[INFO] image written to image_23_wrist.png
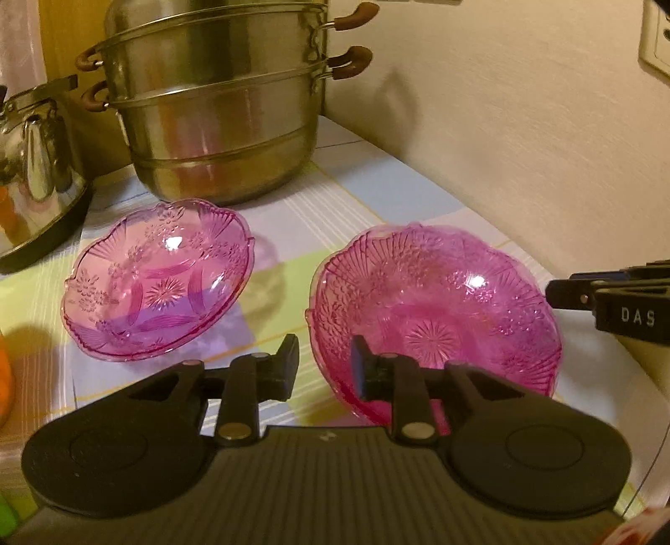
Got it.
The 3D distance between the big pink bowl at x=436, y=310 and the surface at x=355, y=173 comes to 24 cm.
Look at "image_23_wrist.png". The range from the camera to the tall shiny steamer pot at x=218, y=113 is 27 cm.
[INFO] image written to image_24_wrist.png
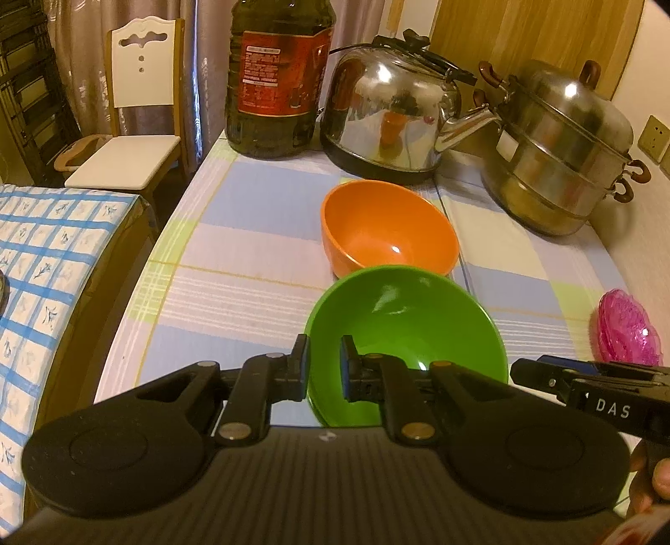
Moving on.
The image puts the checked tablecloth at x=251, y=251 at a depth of 36 cm.
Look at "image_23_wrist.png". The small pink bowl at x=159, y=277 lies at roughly 27 cm from the camera.
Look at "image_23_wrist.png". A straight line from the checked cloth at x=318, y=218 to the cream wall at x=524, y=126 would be 25 cm long.
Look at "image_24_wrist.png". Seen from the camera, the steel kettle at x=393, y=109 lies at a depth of 42 cm.
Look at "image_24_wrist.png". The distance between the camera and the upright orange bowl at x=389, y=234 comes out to 38 cm.
